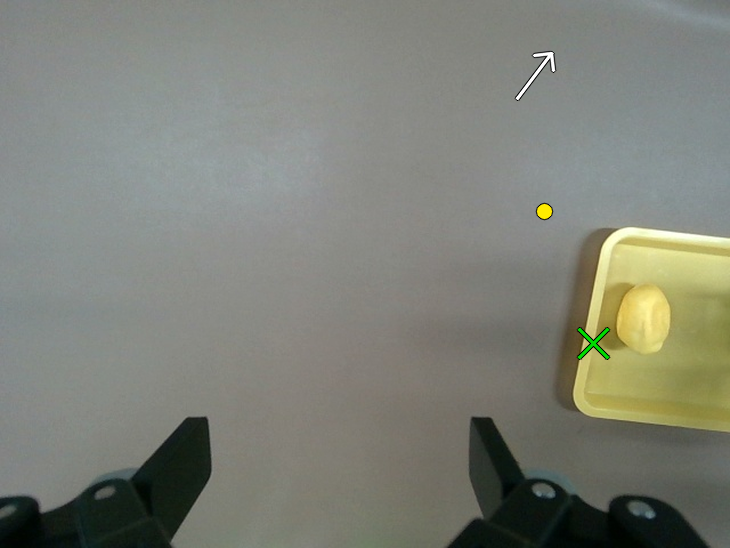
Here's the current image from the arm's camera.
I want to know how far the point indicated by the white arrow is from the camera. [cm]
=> 55.9
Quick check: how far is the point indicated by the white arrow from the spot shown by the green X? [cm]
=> 38.3
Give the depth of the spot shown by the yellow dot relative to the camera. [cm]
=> 59.0
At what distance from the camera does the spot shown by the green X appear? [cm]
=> 59.5
